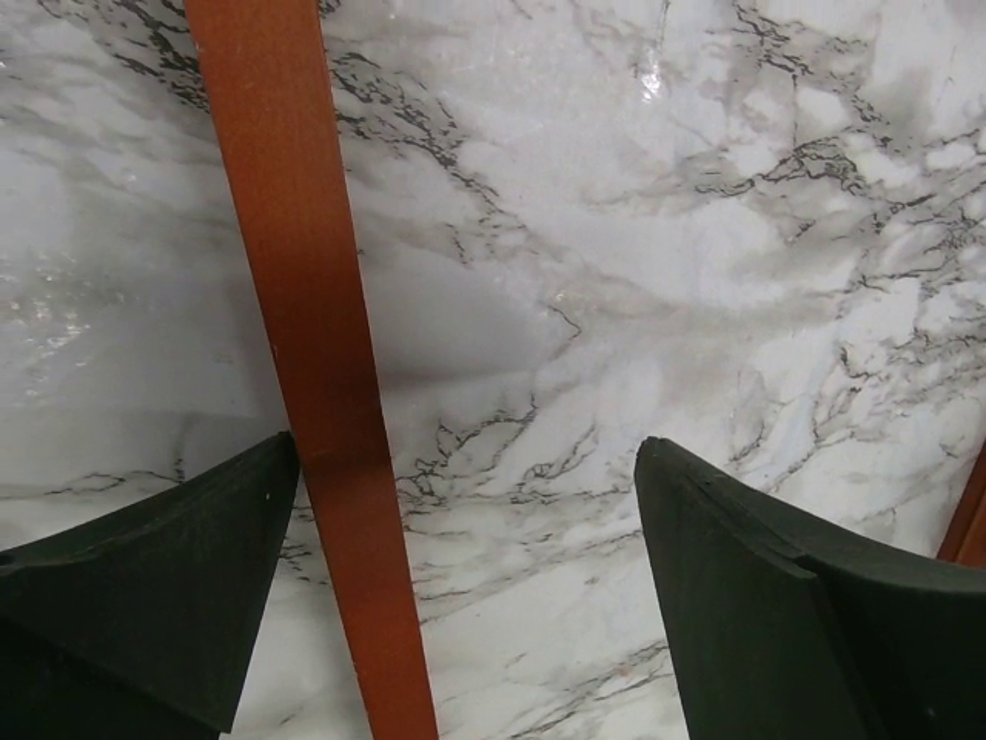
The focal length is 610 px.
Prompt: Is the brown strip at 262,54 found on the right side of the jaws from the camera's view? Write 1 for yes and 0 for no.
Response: 0

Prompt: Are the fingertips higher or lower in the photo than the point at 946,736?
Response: higher

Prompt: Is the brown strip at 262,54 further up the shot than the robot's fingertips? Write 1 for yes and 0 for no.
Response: 1

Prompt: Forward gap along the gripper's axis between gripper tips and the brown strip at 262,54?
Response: 2.8 cm

